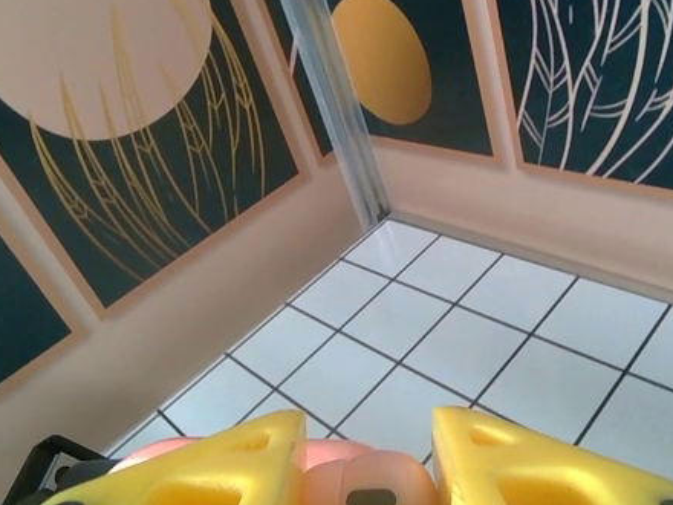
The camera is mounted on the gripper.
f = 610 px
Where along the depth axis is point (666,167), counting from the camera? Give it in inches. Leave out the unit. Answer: 21.5
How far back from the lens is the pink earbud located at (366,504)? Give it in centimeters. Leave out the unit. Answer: 9.2
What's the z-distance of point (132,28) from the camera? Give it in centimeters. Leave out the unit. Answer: 64.8
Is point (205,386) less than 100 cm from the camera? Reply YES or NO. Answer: YES
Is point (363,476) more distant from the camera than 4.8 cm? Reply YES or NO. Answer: YES
